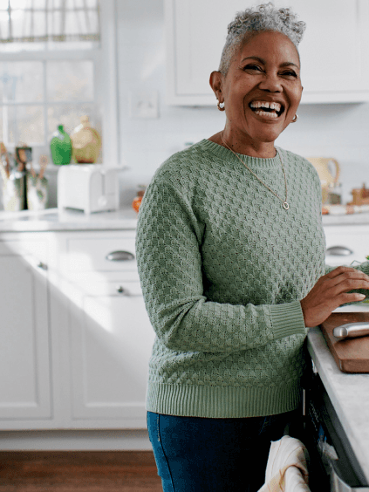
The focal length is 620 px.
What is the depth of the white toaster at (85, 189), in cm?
328.3
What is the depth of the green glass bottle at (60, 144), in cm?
356.1
